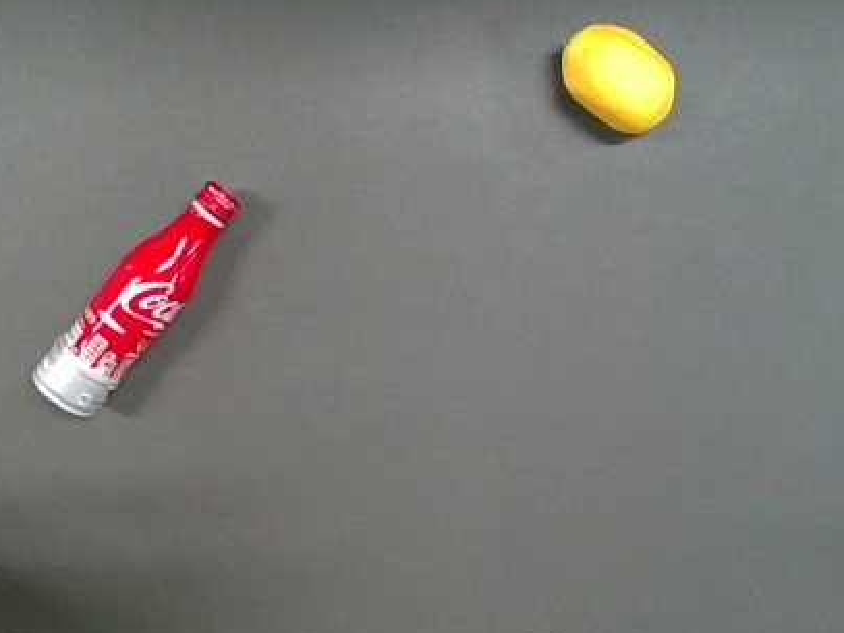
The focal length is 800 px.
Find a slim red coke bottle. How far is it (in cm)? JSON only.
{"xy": [154, 281], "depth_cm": 53.1}
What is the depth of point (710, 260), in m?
0.57
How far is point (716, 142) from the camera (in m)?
0.56
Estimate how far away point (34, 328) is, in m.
0.59
